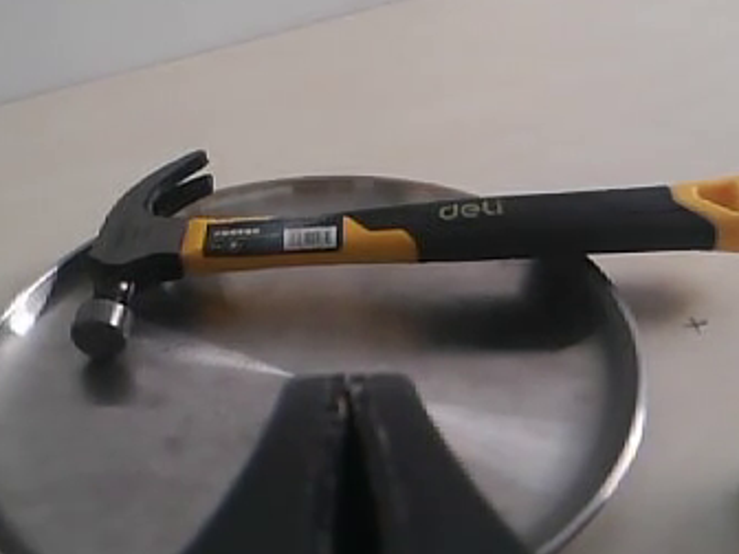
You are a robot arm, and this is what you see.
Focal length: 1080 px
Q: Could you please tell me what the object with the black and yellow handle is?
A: A claw hammer.
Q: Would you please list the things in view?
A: A claw hammer, a round metal plate or tray, a light-coloured table and the dark gripper jaws are in view.
Q: Determine whether the hammer @ x=427, y=220 is positioned at a distance of less than 30 inches from the camera.
A: yep
Q: What distance is the plate @ x=75, y=460 from the camera at, in inches?
A: 15.6
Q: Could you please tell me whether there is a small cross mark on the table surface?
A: Yes, there is.
